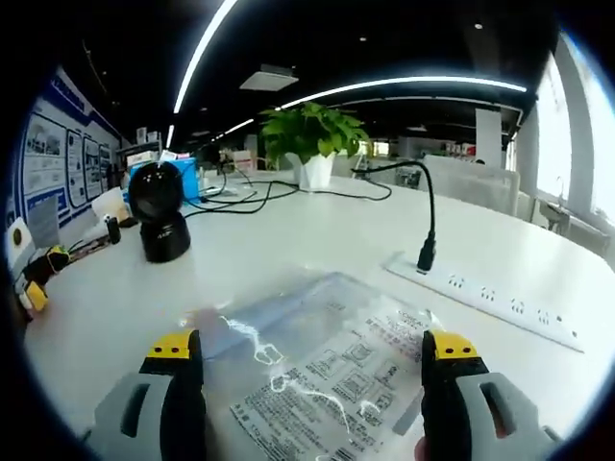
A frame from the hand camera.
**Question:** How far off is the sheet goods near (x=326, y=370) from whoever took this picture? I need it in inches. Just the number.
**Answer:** 3.7

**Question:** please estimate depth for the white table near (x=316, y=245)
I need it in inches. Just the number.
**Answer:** 10.9

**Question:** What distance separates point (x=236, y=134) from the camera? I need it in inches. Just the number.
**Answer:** 199.5

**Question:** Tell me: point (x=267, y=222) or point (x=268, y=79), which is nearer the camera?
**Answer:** point (x=267, y=222)

